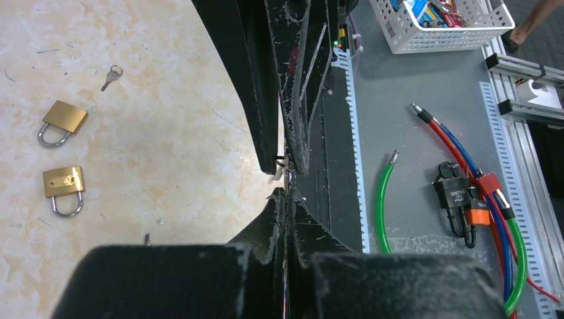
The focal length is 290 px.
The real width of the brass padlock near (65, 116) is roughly 36 millimetres.
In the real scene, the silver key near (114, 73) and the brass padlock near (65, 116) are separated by 88 millimetres, point to point.
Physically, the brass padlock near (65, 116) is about 57 millimetres in length.
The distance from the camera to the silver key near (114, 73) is 397 millimetres.
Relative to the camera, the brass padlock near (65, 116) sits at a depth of 350 millimetres.
